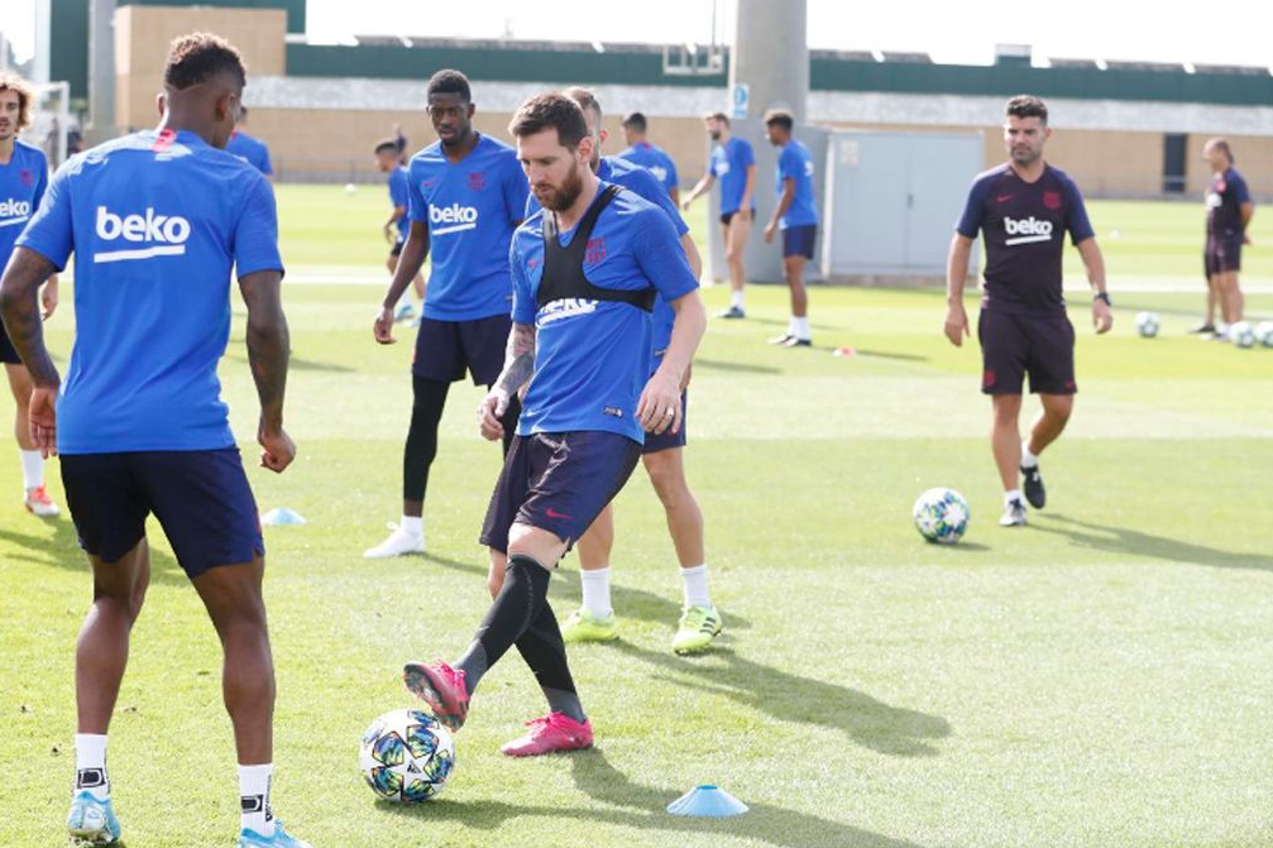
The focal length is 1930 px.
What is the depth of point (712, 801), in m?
5.879
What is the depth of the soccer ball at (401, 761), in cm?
588.7
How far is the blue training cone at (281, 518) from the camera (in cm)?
1085.2
